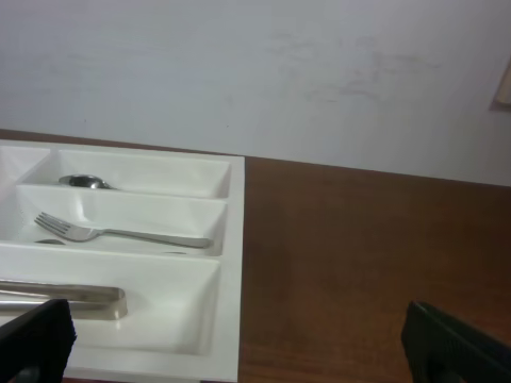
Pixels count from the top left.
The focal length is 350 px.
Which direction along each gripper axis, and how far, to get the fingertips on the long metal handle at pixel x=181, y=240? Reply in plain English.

Move the gripper 62 mm to the left, 145 mm down and 262 mm forward.

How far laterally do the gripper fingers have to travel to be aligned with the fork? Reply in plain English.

191 mm to the left, approximately.

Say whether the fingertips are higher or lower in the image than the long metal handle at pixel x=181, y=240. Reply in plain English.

The fingertips are lower in the image.

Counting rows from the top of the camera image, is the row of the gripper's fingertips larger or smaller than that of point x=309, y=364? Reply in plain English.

The row number is smaller for the gripper's fingertips.

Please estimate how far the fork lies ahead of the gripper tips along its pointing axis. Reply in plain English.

Still 264 mm.

